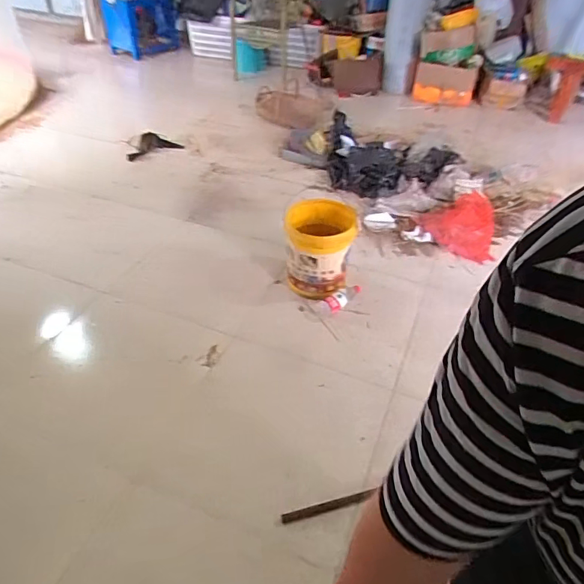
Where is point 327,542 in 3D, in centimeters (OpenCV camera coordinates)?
(8.4, 58.6, 107.9)

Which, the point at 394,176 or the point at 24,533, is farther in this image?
the point at 394,176

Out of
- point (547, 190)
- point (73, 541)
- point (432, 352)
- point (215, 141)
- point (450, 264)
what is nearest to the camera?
point (73, 541)

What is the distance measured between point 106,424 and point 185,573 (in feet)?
1.525

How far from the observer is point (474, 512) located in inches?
10.85

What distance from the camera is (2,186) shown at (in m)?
2.086

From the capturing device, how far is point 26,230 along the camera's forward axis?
1.948 m

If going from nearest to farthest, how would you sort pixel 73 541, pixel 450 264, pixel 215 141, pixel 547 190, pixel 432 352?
pixel 73 541, pixel 432 352, pixel 450 264, pixel 547 190, pixel 215 141

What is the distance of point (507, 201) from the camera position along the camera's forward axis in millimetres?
2337

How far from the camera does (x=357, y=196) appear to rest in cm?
235.6

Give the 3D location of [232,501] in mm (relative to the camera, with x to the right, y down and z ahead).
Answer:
(-151, 529, 1160)

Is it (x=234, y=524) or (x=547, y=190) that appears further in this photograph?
(x=547, y=190)

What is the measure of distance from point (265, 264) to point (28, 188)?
46.43 inches

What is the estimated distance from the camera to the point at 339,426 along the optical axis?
1345 millimetres

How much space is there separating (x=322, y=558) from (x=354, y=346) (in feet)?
2.239

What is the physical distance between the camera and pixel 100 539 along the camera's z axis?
1071mm

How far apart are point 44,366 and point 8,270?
1.896ft

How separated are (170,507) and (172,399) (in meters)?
0.328

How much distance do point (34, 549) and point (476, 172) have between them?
257.6 cm

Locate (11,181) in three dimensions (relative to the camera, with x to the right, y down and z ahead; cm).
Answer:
(-128.2, -50.4, 210.7)

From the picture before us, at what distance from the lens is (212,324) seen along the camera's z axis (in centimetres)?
161.9

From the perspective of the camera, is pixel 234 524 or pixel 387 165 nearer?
pixel 234 524

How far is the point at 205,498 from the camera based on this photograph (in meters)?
1.163
